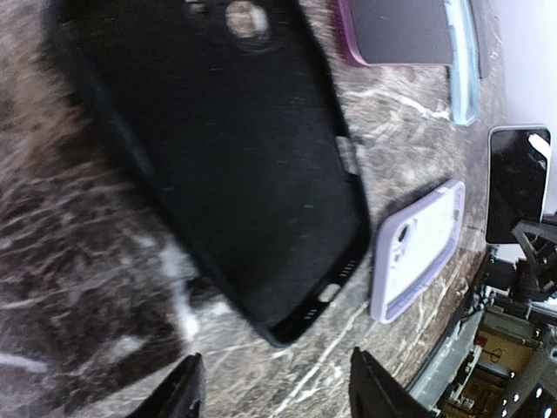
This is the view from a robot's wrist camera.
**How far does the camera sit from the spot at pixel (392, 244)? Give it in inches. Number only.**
6.4

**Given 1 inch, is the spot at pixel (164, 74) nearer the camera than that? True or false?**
False

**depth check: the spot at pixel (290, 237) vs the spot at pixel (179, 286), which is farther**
spot at pixel (290, 237)

